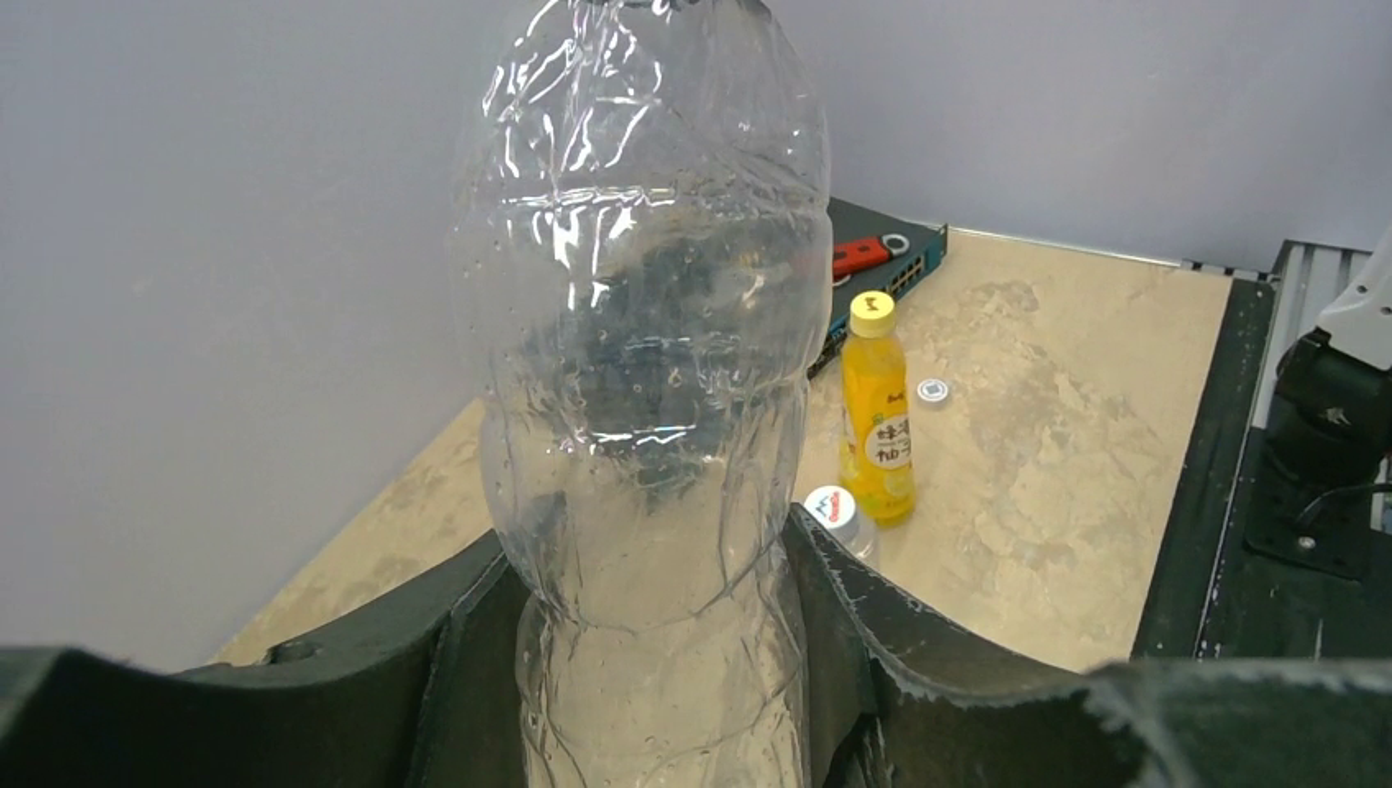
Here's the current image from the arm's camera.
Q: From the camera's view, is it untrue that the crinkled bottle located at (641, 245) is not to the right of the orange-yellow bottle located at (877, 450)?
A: no
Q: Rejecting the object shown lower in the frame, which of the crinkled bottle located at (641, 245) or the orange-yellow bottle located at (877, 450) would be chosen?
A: the crinkled bottle
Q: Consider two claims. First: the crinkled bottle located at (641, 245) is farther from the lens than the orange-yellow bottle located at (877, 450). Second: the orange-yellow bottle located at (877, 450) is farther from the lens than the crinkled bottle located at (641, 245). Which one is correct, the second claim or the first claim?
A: the second claim
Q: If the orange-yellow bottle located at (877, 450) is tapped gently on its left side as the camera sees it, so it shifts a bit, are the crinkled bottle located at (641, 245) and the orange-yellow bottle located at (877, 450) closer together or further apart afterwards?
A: further apart
